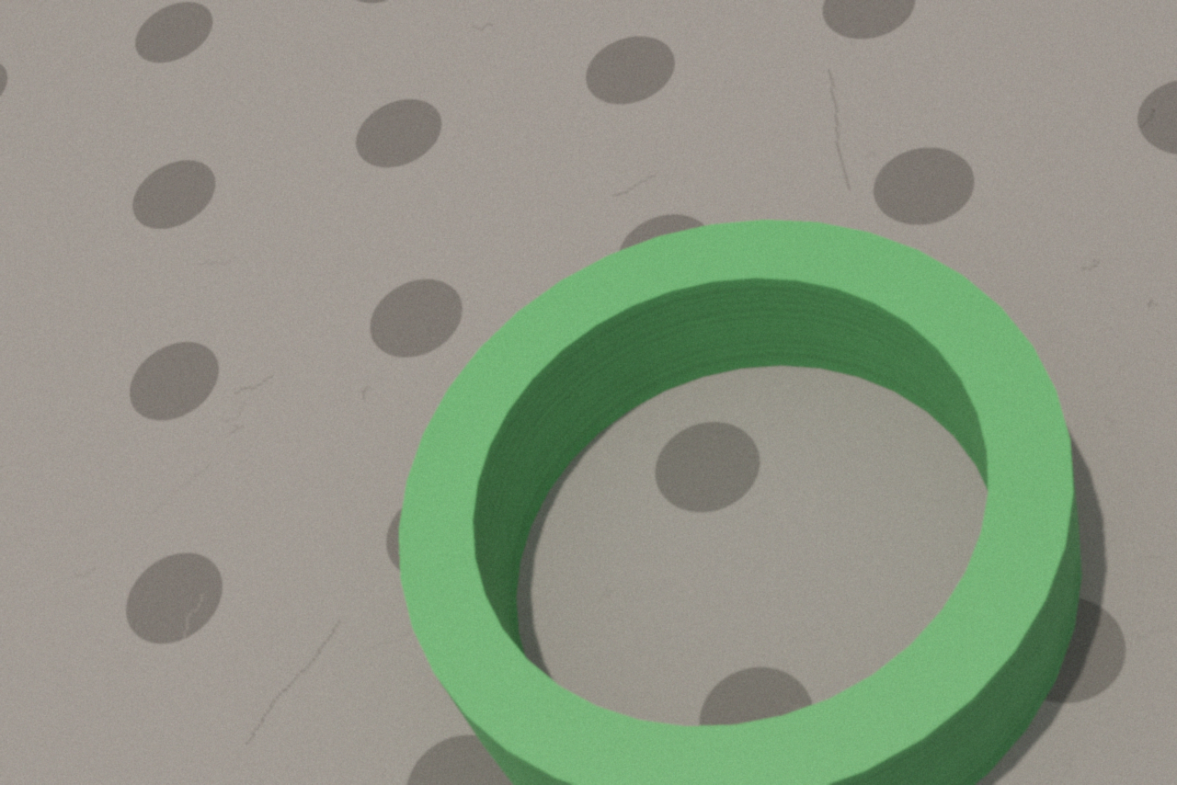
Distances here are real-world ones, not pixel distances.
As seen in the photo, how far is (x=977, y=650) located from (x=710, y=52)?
0.149 metres

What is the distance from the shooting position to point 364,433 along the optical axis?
13.63 inches

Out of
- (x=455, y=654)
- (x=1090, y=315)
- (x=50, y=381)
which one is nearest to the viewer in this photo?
(x=455, y=654)

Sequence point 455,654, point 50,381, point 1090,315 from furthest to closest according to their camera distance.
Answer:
point 50,381
point 1090,315
point 455,654

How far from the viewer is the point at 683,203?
35.8 centimetres

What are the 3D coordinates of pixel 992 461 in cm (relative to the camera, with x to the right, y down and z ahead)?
(5.7, 1.0, 28.5)

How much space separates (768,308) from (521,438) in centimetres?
4.4

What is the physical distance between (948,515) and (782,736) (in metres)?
0.057

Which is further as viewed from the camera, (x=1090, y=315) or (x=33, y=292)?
(x=33, y=292)

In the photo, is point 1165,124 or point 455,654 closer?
point 455,654

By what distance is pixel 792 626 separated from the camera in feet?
1.000

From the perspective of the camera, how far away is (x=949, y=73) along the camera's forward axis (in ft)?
1.180

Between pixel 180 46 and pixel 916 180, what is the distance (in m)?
0.160

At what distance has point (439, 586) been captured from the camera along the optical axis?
29.6 cm

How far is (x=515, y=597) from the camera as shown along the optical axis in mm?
319

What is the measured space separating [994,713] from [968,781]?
0.53 inches

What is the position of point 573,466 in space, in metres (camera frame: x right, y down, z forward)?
(-0.002, 0.012, 0.331)

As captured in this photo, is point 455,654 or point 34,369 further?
point 34,369

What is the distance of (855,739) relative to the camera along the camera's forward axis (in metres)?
0.266

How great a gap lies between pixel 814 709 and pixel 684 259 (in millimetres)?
82

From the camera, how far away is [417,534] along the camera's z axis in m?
0.302

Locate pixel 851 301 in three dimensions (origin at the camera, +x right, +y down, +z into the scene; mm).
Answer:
(40, -14, 309)

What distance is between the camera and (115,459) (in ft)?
1.170
